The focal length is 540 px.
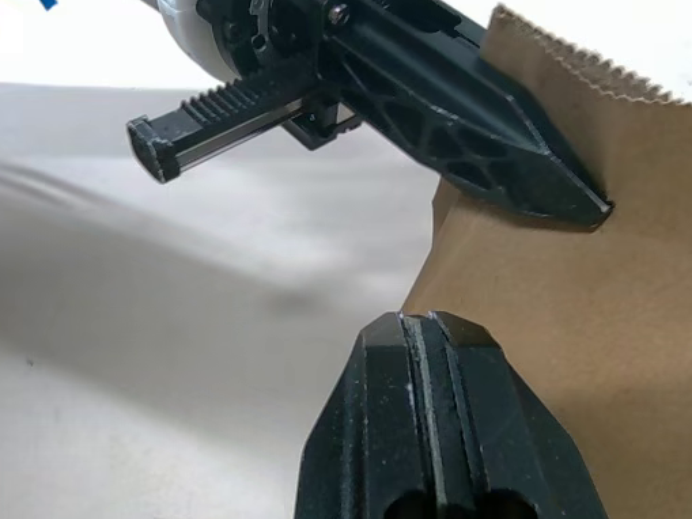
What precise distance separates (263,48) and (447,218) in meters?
0.072

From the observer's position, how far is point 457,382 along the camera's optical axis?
0.224 ft

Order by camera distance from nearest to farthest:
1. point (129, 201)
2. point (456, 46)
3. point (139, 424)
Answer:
point (456, 46)
point (139, 424)
point (129, 201)

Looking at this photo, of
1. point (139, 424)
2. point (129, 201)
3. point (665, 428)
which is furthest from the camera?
point (129, 201)

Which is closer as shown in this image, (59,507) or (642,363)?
(642,363)

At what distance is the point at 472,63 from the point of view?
119 mm

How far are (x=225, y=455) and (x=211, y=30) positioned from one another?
0.439 feet

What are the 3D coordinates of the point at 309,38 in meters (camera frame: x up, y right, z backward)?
(0.057, -0.009, -0.139)

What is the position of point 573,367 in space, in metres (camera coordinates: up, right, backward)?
(-0.020, 0.043, -0.098)

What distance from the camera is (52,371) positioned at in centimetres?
19.5

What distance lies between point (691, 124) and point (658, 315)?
0.112ft

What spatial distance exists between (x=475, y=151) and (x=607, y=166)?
27 mm

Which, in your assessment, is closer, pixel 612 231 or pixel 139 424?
pixel 612 231

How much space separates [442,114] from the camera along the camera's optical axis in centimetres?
11.8

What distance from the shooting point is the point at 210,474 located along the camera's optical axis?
0.567 ft

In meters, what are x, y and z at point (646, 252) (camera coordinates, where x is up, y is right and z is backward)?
(0.001, 0.058, -0.100)

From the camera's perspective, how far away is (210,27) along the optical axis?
0.516ft

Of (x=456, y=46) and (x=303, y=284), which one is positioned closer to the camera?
(x=456, y=46)

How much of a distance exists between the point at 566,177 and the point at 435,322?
1.93 inches

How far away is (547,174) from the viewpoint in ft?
0.361

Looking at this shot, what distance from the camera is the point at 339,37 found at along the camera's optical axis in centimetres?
13.1

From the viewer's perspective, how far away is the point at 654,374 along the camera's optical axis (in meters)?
0.089
